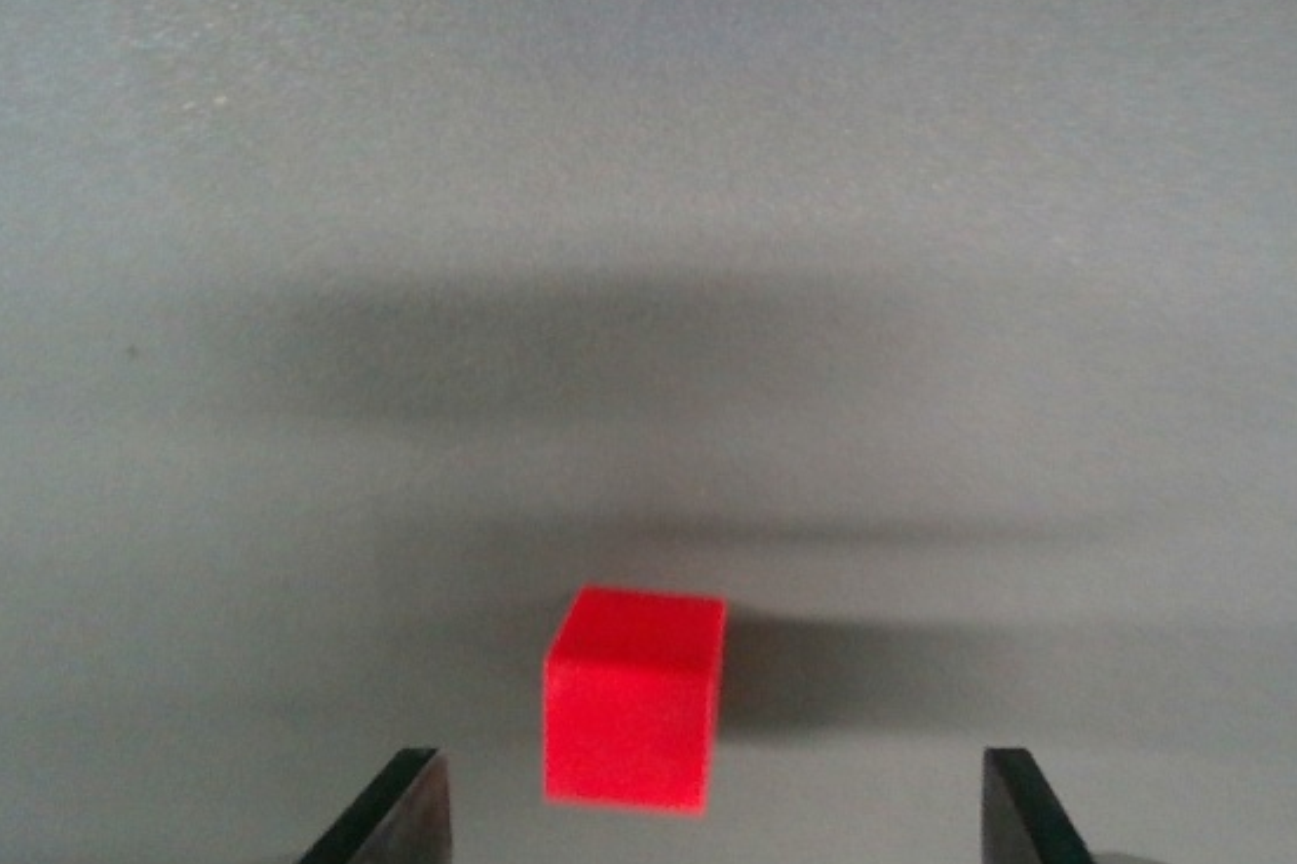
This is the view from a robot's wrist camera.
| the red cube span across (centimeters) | 3.5 |
